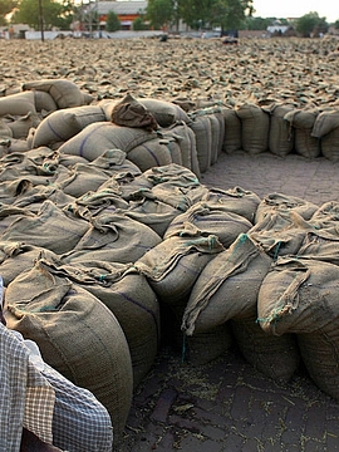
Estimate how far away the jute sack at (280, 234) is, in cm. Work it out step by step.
Endpoints: (299, 214), (263, 251)
Actual size ≈ 28.1 cm
Size in pixels = √((299 − 263)² + (251 − 214)²) = 52 px
Focal length ≈ 500 px
Depth = focal length × actual size / size in pixels = 500 × 28.1 / 52 = 270.2 cm
